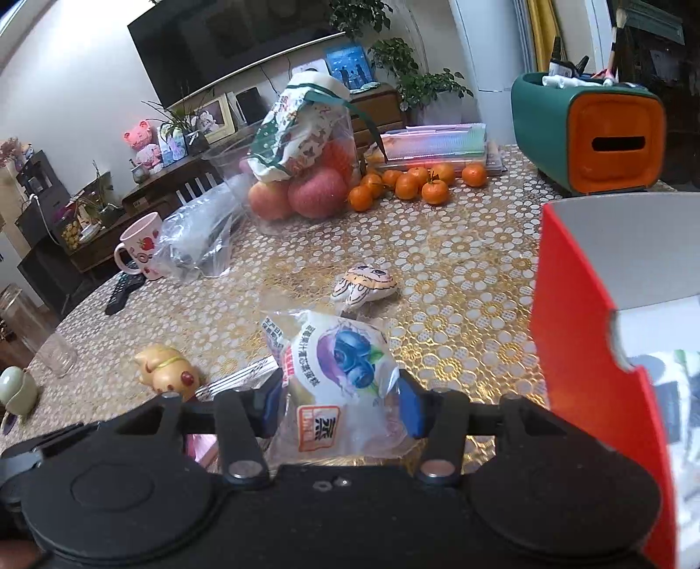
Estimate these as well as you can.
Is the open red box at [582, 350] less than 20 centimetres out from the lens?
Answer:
Yep.
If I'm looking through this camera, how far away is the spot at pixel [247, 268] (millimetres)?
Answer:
Somewhere near 425 millimetres.
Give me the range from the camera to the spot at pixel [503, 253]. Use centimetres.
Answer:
Its depth is about 29.8 centimetres.
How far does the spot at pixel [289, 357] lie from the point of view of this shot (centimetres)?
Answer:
12.8 centimetres from the camera.
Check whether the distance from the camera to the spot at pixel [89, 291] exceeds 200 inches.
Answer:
Nope.
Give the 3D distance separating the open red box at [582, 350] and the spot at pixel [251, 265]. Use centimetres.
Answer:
I get 39.5 centimetres.
